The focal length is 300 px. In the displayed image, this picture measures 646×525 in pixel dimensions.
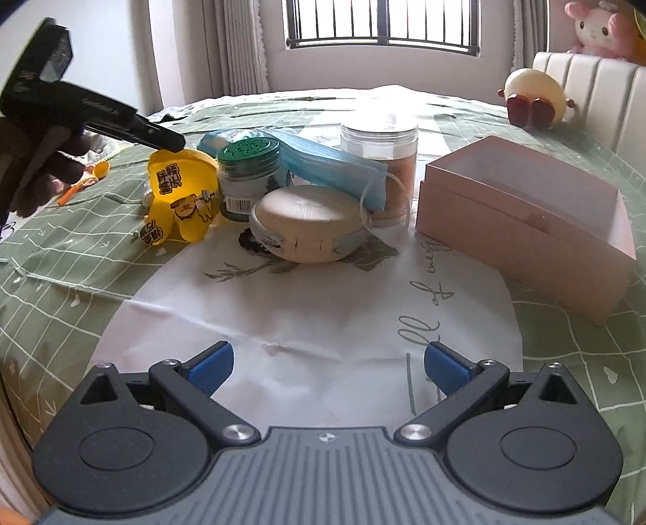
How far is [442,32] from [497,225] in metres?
2.213

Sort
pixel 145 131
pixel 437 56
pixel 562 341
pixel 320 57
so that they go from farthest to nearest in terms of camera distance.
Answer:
pixel 320 57, pixel 437 56, pixel 145 131, pixel 562 341

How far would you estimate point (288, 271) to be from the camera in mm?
240

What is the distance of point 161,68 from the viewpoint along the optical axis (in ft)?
4.297

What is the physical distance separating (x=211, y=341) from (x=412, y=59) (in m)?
2.234

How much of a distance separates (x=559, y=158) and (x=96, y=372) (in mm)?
751

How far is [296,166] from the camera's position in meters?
0.287

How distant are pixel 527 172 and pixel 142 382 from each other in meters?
0.425

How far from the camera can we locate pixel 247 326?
19.8cm

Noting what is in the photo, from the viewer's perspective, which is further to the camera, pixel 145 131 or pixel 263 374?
pixel 145 131

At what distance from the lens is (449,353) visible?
0.354 ft

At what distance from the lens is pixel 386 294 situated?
21.1cm

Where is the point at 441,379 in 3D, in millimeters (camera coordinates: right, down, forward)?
(45, 42, 107)

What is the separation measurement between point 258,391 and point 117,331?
0.128 m

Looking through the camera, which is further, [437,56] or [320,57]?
[320,57]

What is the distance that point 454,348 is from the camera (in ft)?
0.565

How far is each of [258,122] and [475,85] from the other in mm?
1808

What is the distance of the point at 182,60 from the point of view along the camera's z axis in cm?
151.8

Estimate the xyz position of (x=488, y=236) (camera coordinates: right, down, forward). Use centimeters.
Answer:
(13.2, -3.0, 22.1)

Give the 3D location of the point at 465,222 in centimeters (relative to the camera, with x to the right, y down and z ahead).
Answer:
(11.5, -4.3, 23.2)

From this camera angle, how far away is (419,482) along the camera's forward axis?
0.137ft

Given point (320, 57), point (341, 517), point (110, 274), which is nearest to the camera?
point (341, 517)

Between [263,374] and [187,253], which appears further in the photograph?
[187,253]
